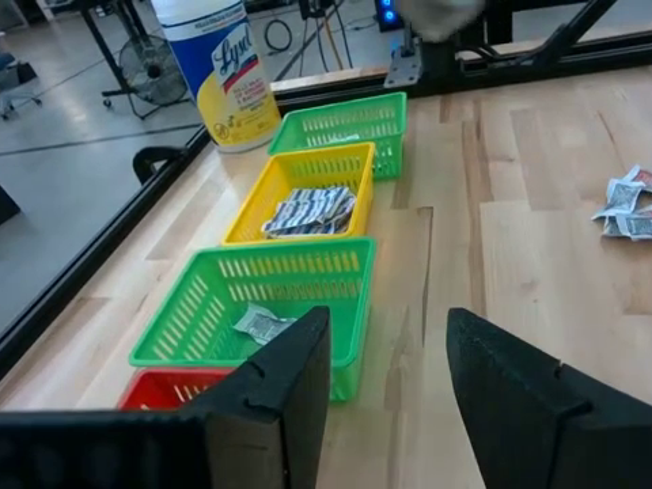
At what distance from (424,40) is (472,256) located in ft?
1.238

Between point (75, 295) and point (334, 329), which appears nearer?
point (334, 329)

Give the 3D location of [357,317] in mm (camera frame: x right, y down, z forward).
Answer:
(20, 45, 271)

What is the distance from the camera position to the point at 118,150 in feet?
11.676

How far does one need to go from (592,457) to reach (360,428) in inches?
9.47

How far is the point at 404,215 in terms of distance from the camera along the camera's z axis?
435 mm

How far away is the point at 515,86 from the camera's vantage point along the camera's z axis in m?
0.617

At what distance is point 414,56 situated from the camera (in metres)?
0.704

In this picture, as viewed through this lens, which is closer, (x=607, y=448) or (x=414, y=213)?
(x=607, y=448)

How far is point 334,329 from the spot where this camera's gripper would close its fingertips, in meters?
0.233

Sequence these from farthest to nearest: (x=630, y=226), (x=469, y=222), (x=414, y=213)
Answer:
(x=414, y=213)
(x=469, y=222)
(x=630, y=226)

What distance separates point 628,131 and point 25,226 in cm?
330.7

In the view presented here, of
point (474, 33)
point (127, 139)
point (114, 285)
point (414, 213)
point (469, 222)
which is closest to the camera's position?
point (469, 222)

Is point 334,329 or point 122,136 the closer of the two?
point 334,329

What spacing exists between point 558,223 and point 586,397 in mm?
350

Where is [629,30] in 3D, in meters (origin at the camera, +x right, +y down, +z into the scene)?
(0.451, -0.318, 0.626)

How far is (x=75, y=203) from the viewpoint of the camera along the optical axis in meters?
2.959

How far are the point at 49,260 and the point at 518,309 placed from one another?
2.720m

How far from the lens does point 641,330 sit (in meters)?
0.270

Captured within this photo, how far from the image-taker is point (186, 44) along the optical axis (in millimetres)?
577

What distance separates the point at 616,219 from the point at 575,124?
19.9 centimetres

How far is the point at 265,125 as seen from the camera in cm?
65.8

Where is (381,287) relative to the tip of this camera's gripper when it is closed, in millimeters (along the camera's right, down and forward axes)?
(30, 15, 255)

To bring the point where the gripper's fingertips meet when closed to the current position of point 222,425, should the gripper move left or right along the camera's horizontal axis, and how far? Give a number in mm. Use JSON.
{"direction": "left", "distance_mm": 26}

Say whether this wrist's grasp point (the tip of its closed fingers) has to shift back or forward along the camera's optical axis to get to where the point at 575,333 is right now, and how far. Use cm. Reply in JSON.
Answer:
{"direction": "forward", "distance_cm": 17.4}

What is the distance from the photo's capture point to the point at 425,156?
20.29 inches

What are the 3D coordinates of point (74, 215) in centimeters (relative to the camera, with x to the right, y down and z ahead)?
(-156.3, -18.1, 281.7)
